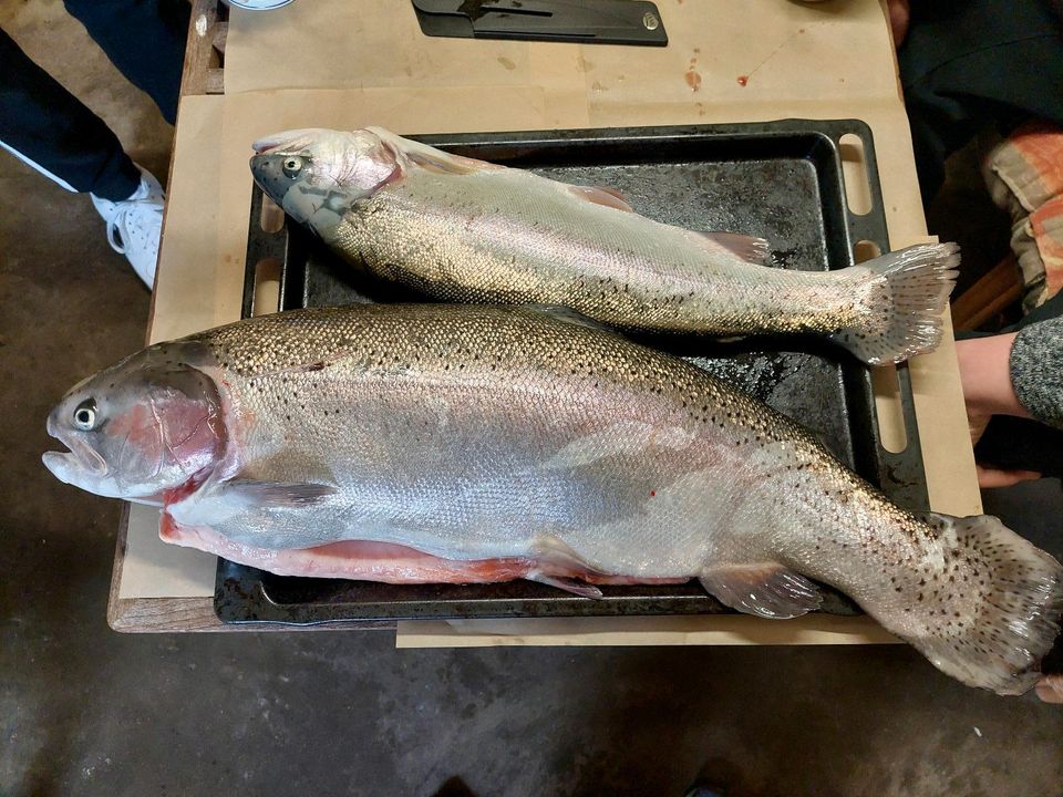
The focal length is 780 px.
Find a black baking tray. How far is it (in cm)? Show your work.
Pixel: (769, 369)
Opposite edges: (215, 596), (879, 192)
Size in the image = √((879 - 215)² + (596 - 192)²) = 777 px
Real size ≈ 58.1 cm
Depth = focal length × real size / size in the image = 780 × 58.1 / 777 = 58.3 cm
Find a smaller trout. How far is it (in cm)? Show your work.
Pixel: (584, 249)
Opposite edges: (251, 172), (938, 327)
Size in the image = √((938 - 251)² + (327 - 172)²) = 704 px
Real size ≈ 47.5 cm
Depth = focal length × real size / size in the image = 780 × 47.5 / 704 = 52.6 cm
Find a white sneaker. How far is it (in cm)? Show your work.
Pixel: (136, 225)
Opposite edges: (137, 166), (148, 289)
Size in the image = √((148 - 137)² + (289 - 166)²) = 123 px
Real size ≈ 13.1 cm
Depth = focal length × real size / size in the image = 780 × 13.1 / 123 = 83.1 cm
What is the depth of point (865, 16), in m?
0.65
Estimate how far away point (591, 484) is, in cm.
47.7
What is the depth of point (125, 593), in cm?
55.2
